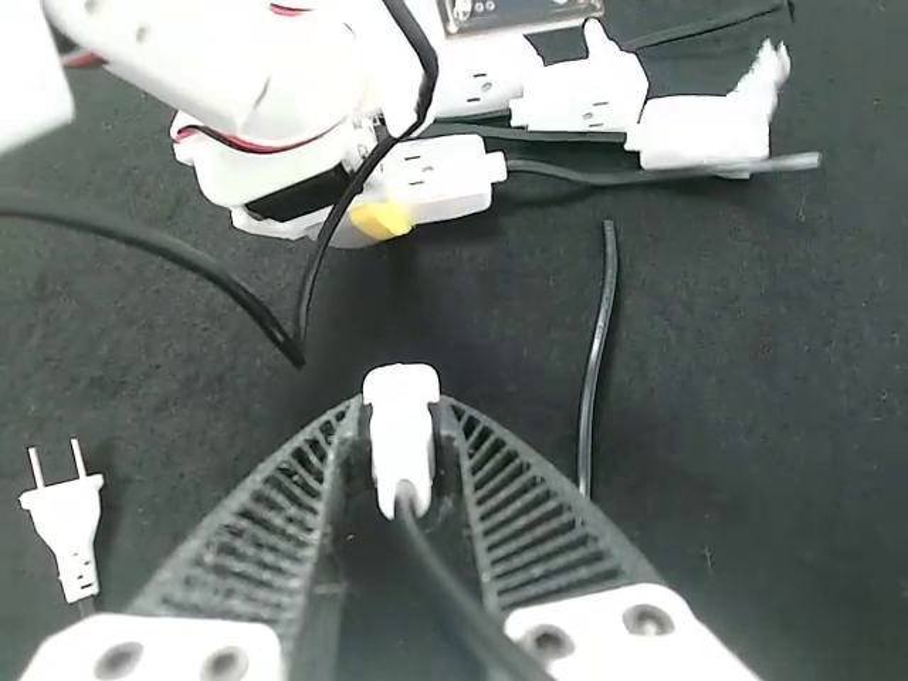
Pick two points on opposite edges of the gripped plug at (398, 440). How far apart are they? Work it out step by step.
Actual size ≈ 1.2 cm
Edge pixels: (371, 443), (433, 437)
Size in pixels = √((433 - 371)² + (443 - 437)²) = 62 px
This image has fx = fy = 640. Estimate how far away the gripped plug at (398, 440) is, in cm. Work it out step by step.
Distance from the camera = focal length × actual size / size in pixels = 640 × 1.2 / 62 = 12.4 cm
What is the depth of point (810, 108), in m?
0.295
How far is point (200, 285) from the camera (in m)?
0.260
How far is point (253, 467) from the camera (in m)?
0.232
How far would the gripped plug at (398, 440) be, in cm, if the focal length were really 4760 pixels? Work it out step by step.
Distance from the camera = focal length × actual size / size in pixels = 4760 × 1.2 / 62 = 92.1 cm
